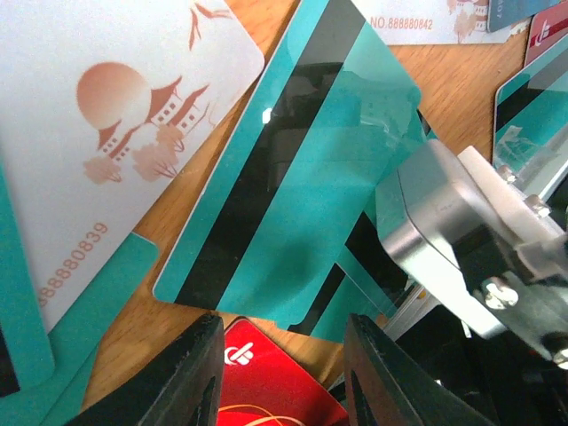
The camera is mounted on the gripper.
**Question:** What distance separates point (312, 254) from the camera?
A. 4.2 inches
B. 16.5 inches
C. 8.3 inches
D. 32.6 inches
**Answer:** A.

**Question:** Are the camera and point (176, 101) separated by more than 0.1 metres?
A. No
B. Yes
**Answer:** A.

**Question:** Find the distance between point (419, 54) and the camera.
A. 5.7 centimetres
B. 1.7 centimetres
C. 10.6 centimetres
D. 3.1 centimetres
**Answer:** C.

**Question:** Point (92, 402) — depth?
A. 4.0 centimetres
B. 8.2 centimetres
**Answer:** B.

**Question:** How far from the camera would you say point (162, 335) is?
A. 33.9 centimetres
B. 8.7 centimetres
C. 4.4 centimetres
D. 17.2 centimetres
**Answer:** B.

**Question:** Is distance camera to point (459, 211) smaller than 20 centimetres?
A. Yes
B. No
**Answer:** A.

